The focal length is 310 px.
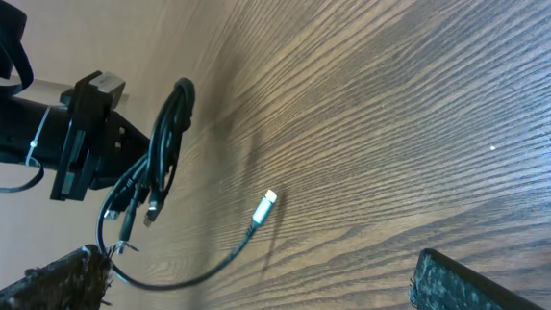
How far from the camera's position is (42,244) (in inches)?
32.15

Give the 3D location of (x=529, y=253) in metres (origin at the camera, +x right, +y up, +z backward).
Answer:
(0.103, -0.040, -0.130)

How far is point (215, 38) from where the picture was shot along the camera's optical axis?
410 millimetres

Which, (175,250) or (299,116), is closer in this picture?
(299,116)

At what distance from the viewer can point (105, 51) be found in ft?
2.600

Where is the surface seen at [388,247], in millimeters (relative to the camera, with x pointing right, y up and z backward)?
(66, -54, -184)

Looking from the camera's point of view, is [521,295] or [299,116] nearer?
[521,295]

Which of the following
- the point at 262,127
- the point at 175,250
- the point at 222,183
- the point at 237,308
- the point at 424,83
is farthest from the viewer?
the point at 175,250

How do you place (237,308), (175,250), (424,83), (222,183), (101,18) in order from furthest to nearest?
(101,18), (175,250), (222,183), (237,308), (424,83)

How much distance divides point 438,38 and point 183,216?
42.7cm

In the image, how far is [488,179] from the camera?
0.143m

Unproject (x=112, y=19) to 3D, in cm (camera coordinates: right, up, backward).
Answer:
(-37.4, 31.1, -69.6)

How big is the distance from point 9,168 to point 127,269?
415 millimetres

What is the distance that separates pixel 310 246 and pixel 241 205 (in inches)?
4.37

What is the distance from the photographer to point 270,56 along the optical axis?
29.6cm

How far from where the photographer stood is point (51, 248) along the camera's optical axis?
2.706 feet

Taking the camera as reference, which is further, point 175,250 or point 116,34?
point 116,34

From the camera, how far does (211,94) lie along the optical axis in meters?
0.413

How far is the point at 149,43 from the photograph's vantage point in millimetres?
772

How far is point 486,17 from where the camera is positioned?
0.145 meters

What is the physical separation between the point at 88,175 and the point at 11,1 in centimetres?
60.8

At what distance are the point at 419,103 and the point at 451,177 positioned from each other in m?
0.043

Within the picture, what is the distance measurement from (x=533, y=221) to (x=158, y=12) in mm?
766
